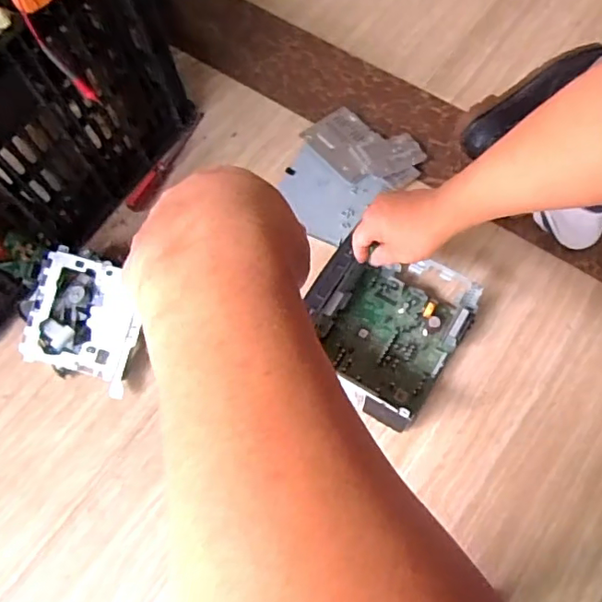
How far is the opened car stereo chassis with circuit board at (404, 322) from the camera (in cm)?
66.0
